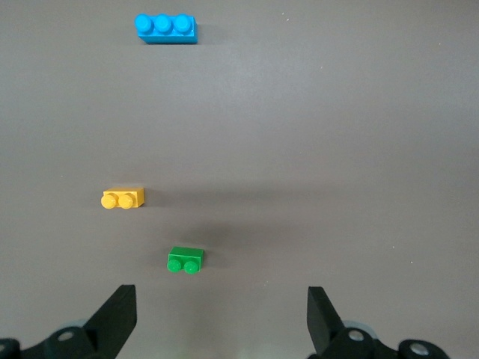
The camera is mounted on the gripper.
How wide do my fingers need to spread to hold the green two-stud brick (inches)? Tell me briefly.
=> For the green two-stud brick, the width is 2.6 inches.
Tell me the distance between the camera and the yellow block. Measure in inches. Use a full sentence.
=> From the look of it, the yellow block is 20.5 inches from the camera.
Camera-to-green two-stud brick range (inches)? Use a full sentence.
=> From where the picture was taken, the green two-stud brick is about 21.8 inches away.
